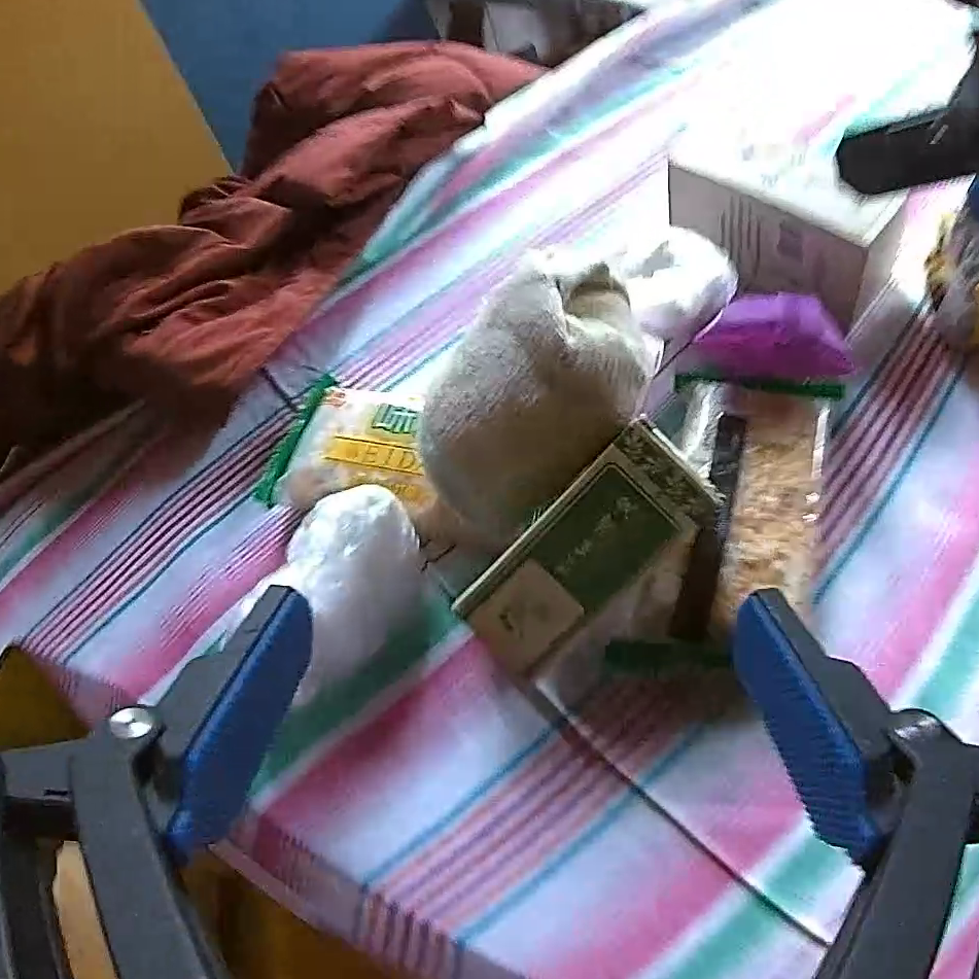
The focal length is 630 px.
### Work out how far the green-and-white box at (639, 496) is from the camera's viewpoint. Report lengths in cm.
Roughly 15.5 cm.

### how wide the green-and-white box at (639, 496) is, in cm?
2.8 cm, roughly.

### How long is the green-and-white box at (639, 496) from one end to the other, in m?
0.070 m.

